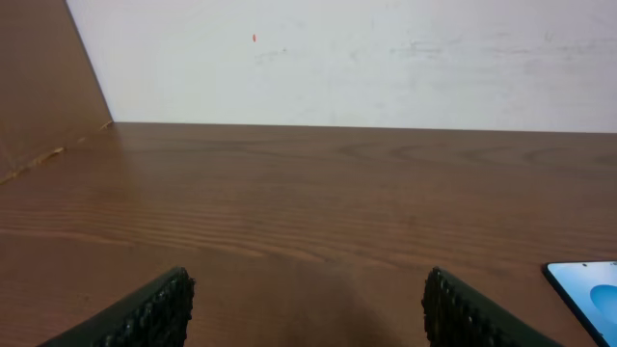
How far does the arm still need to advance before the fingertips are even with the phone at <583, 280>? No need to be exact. Approximately 14 centimeters.
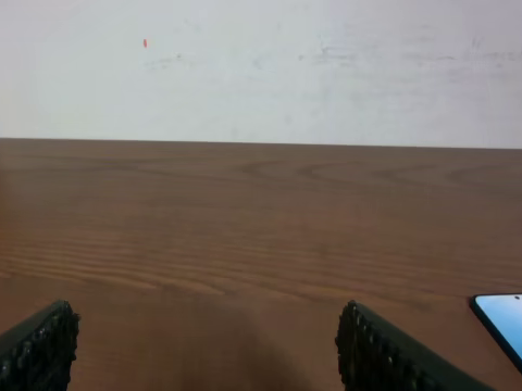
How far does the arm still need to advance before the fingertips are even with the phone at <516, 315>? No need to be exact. Approximately 14 centimeters.
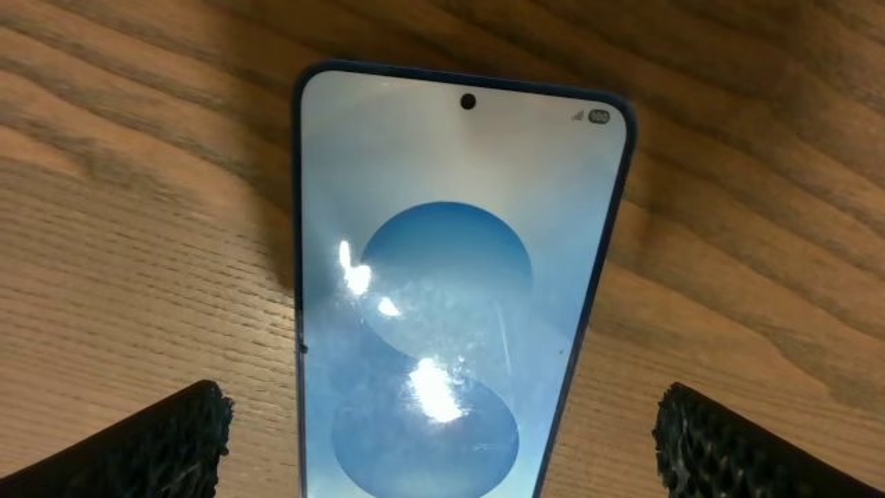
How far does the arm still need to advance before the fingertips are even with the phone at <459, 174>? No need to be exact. Approximately 3 centimeters.
